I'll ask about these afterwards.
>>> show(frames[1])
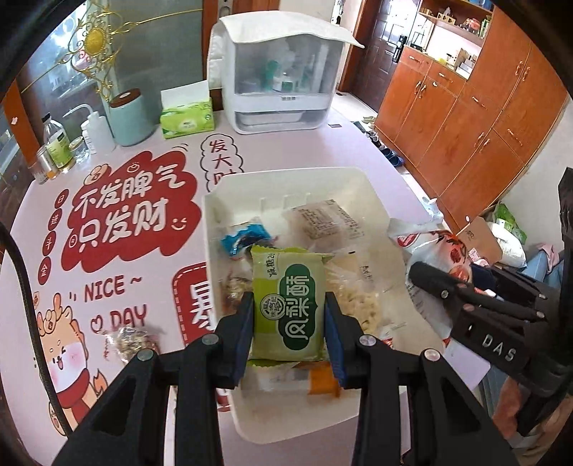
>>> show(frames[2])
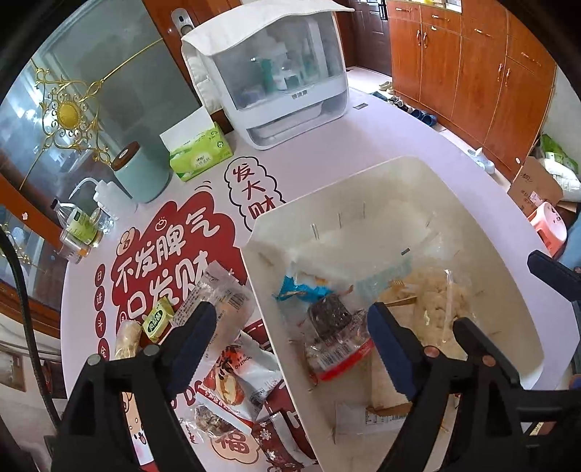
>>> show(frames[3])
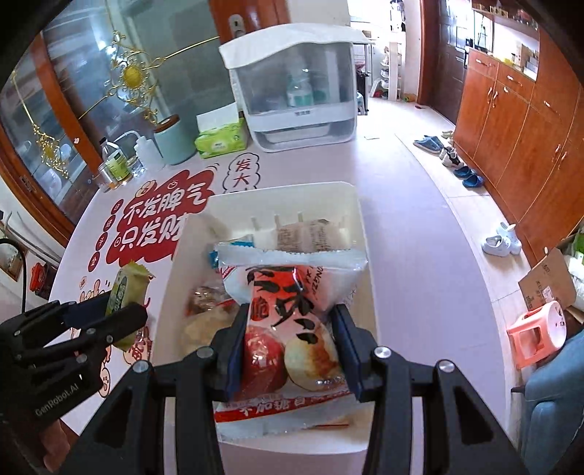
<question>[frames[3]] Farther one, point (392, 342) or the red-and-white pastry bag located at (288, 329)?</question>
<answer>Point (392, 342)</answer>
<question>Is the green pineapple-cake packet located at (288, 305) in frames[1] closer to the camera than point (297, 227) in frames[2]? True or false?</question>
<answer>True</answer>
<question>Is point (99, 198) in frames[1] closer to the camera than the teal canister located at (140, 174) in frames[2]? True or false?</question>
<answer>True</answer>
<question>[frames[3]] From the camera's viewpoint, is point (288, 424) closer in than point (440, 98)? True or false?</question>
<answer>True</answer>
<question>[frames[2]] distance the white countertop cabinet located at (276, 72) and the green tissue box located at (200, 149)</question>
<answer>About 0.22 m</answer>
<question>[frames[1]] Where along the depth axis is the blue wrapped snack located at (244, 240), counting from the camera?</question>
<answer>About 0.30 m</answer>
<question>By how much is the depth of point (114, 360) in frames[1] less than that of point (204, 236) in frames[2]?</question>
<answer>0.15 m</answer>
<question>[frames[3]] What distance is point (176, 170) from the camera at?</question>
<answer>About 0.55 m</answer>
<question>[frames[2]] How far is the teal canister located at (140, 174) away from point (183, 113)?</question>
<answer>About 0.20 m</answer>
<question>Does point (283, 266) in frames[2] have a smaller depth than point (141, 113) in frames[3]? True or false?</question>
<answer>True</answer>
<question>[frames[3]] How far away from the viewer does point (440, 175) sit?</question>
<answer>About 1.37 m</answer>
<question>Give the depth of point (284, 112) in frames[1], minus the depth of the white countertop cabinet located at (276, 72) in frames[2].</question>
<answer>0.13 m</answer>
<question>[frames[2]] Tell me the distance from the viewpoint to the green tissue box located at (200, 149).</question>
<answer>About 0.41 m</answer>
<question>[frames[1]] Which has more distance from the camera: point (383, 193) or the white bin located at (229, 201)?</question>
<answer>Point (383, 193)</answer>
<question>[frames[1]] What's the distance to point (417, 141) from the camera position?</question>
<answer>About 1.47 m</answer>
